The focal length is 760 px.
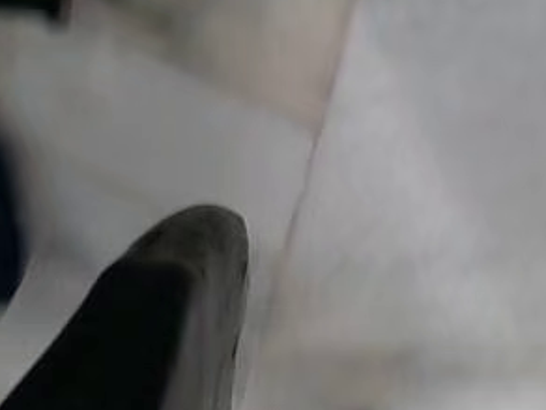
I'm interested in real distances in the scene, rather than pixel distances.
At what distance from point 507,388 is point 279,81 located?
12.90 inches

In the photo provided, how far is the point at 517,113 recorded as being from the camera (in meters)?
0.634

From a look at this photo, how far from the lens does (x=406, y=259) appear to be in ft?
2.110

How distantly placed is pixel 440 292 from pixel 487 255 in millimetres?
51

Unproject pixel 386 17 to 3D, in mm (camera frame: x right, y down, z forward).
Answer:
(101, -165, 659)

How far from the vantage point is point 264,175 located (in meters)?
0.672

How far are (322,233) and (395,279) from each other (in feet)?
0.244

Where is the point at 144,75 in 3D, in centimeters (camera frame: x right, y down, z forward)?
(-11.6, -11.8, 70.1)

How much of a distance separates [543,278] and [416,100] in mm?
185

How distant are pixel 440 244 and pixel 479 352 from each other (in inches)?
3.78

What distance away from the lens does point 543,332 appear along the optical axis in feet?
2.040

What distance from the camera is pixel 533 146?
0.630 metres

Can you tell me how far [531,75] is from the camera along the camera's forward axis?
24.92 inches

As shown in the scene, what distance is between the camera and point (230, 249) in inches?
3.71

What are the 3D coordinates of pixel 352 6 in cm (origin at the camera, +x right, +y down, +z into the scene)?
(7.2, -17.6, 66.6)

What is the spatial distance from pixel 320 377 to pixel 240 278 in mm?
565

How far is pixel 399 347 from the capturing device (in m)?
0.640

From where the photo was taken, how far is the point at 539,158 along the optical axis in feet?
2.064
